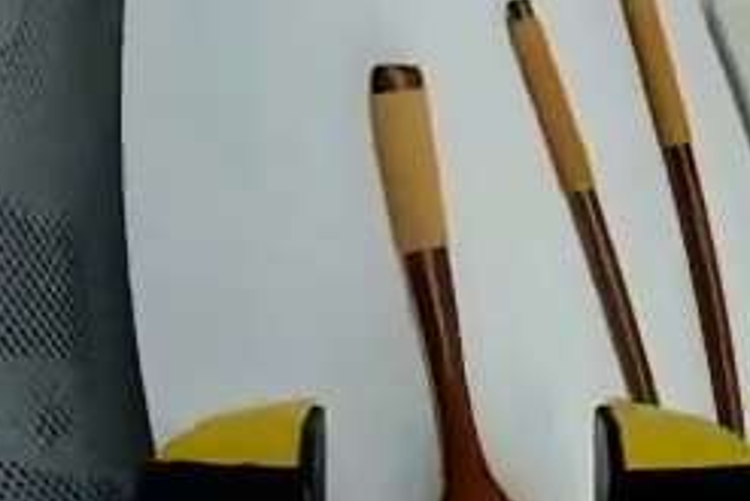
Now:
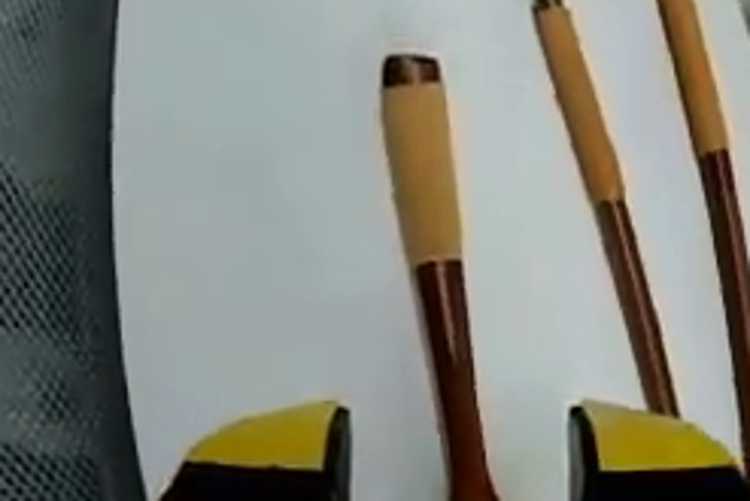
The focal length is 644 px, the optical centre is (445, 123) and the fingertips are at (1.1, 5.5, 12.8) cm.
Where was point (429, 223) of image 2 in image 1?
[417, 215]
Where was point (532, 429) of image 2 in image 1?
[517, 401]
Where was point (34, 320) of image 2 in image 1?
[35, 338]
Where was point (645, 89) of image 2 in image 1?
[612, 89]
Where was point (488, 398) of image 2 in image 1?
[475, 375]
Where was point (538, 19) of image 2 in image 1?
[512, 29]
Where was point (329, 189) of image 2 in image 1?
[322, 188]
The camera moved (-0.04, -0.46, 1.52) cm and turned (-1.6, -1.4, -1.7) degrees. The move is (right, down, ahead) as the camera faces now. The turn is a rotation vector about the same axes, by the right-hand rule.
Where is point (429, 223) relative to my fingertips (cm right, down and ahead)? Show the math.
Same point in image 1: (417, 215)
Lens distortion: small
Corrected for the turn = (417, 215) rotated by (1.6, 1.4, 1.7) degrees = (430, 196)
Parallax in y = 196 - 223 = -27 px
Pixels from centre = 196 - 123 = 73 px
Depth = (focal length × move down - pixels from centre × move ahead) / parallax = (644 × (-0.46) - 73 × 1.52) / (-27) = (-296.24 - 110.96) / (-27) = -407.2 / (-27) = 15.1 cm
Right of the camera = (x - centre x) × depth / focal length = (429 - 445) × 15.1 / 644 = -0.4 cm
Down from the camera = (y - centre y) × depth / focal length = (223 - 123) × 15.1 / 644 = 2.3 cm
From the fingertips = (right, down, depth) - fingertips = (-0.4, 2.3, 15.1) - (1.1, 5.5, 12.8) = (-1.5, -3.2, 2.3) cm
Between the fingers? no
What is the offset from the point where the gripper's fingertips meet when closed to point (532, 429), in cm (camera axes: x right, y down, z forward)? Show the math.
Same point in image 1: (517, 401)
Lens distortion: too large to triangulate
Depth by eye ≈ 13.9 cm
Right of the camera ≈ 2.1 cm
Down from the camera ≈ 7.3 cm
From the fingertips = (right, down, depth) - fingertips = (2.1, 7.3, 13.9) - (1.1, 5.5, 12.8) = (1.0, 1.8, 1.1) cm
Between the fingers? maybe
